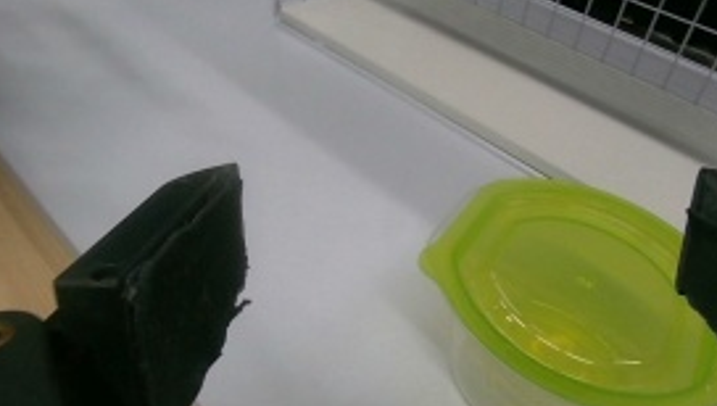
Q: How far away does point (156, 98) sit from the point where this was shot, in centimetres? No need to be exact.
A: 37
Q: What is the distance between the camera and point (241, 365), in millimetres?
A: 234
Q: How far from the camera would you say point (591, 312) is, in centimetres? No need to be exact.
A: 19
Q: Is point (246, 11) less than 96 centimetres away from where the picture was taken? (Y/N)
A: Y.
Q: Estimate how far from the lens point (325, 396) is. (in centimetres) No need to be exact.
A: 23
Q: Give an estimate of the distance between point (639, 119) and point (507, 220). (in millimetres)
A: 214
